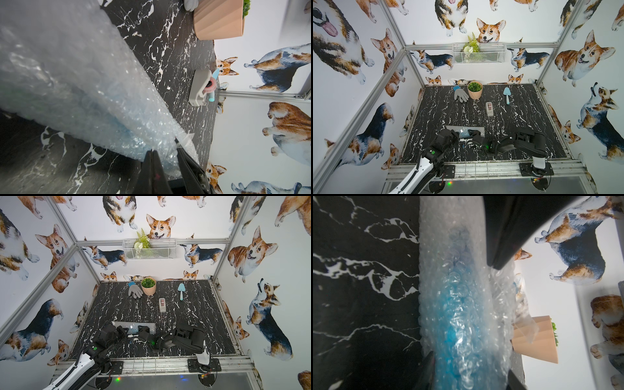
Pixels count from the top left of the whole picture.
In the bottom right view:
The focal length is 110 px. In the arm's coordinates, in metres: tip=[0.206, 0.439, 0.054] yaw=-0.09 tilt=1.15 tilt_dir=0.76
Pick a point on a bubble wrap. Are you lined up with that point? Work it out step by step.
Bubble wrap: at (464, 305)
Where the gripper would land if it went straight down: (434, 351)
Error right in the image: about -0.018 m (measured in the arm's xy plane; from this camera angle, the point appears right of the landing spot)
Error up in the image: about 0.039 m
Image right, in the arm's axes = (cos(yaw), sin(yaw)) = (cos(-0.09), sin(-0.09)) = (0.996, -0.090)
Image up, in the arm's axes = (-sin(yaw), cos(yaw)) = (0.090, 0.996)
Move = error right * image right + error up * image up = -0.018 * (0.996, -0.090) + 0.039 * (0.090, 0.996) = (-0.014, 0.040) m
New position = tip + move = (0.206, 0.439) + (-0.014, 0.040) = (0.192, 0.479) m
Distance to move = sqrt((-0.014)^2 + 0.040^2) = 0.042 m
Lined up (within 0.02 m)? 0.042 >= 0.02, so no
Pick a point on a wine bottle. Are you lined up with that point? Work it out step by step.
Wine bottle: at (454, 339)
Where the gripper would land if it went straight down: (434, 351)
Error right in the image: about -0.022 m (measured in the arm's xy plane; from this camera angle, the point appears right of the landing spot)
Error up in the image: about 0.015 m
Image right, in the arm's axes = (cos(yaw), sin(yaw)) = (cos(-0.09), sin(-0.09)) = (0.996, -0.090)
Image up, in the arm's axes = (-sin(yaw), cos(yaw)) = (0.090, 0.996)
Move = error right * image right + error up * image up = -0.022 * (0.996, -0.090) + 0.015 * (0.090, 0.996) = (-0.021, 0.017) m
New position = tip + move = (0.206, 0.439) + (-0.021, 0.017) = (0.185, 0.456) m
Distance to move = sqrt((-0.021)^2 + 0.017^2) = 0.027 m
Lined up (within 0.02 m)? 0.027 >= 0.02, so no
